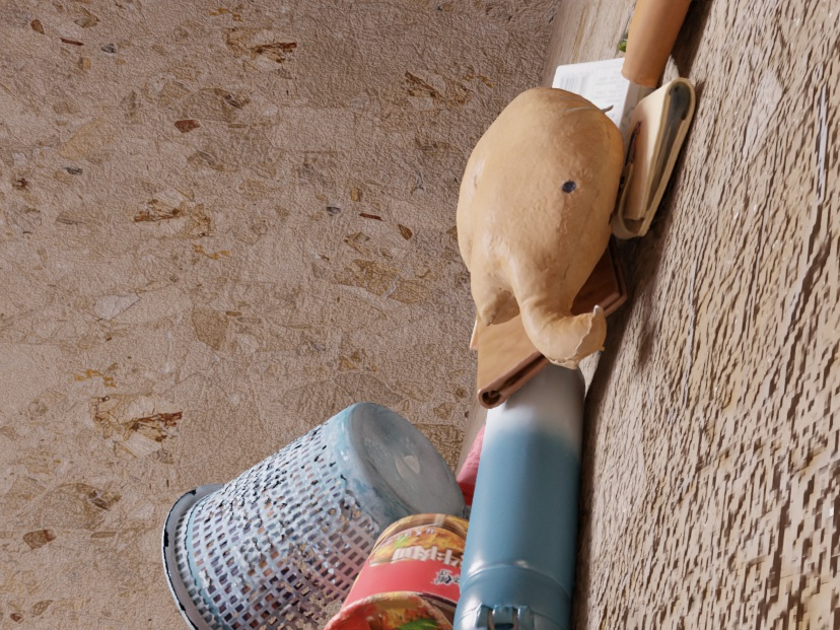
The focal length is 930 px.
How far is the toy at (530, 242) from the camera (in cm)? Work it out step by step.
Edge pixels: (567, 91), (540, 354)
Actual span ≈ 15.4 cm
Apparent span = √((567 - 540)² + (354 - 91)²) = 264 px
Depth = focal length · actual span / apparent span = 930 · 15.4 / 264 = 54.2 cm
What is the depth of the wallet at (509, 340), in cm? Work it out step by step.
Edge pixels: (476, 381), (619, 264)
Actual span ≈ 11.6 cm
Apparent span = √((619 - 476)² + (381 - 264)²) = 185 px
Depth = focal length · actual span / apparent span = 930 · 11.6 / 185 = 58.3 cm
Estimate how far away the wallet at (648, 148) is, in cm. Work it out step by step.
Edge pixels: (678, 77), (619, 239)
Actual span ≈ 9.9 cm
Apparent span = √((678 - 619)² + (239 - 77)²) = 172 px
Depth = focal length · actual span / apparent span = 930 · 9.9 / 172 = 53.5 cm
